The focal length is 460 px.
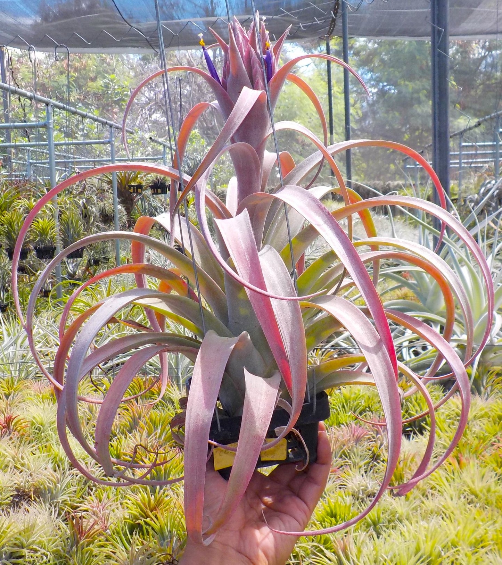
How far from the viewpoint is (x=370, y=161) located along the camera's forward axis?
7309mm

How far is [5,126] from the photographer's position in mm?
2449

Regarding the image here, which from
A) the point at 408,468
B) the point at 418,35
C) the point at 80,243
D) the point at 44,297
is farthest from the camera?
the point at 418,35

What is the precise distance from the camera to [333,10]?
3.34 metres

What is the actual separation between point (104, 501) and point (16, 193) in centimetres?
265

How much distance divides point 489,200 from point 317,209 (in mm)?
3807

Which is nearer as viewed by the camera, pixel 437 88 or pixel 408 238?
pixel 437 88

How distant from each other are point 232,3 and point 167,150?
5.23 meters

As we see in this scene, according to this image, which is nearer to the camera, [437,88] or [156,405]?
[156,405]

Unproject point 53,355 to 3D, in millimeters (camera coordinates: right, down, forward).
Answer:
(-841, 312, 1951)

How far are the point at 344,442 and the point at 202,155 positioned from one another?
5.12m

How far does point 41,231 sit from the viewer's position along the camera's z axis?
2.80 metres

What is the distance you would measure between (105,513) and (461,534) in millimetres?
763

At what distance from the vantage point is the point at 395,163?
709 centimetres

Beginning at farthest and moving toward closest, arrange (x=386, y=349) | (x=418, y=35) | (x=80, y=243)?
1. (x=418, y=35)
2. (x=80, y=243)
3. (x=386, y=349)

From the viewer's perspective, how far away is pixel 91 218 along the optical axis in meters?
3.80

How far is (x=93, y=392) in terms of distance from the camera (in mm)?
1660

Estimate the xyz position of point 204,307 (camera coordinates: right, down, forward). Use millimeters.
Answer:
(-66, 35, 642)

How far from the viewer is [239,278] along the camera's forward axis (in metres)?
0.34

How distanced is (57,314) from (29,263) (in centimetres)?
100

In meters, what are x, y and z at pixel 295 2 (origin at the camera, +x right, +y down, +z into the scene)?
(0.30, -1.93, 3.16)

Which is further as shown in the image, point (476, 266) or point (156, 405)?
point (476, 266)

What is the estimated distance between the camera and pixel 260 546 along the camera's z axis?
2.12 feet
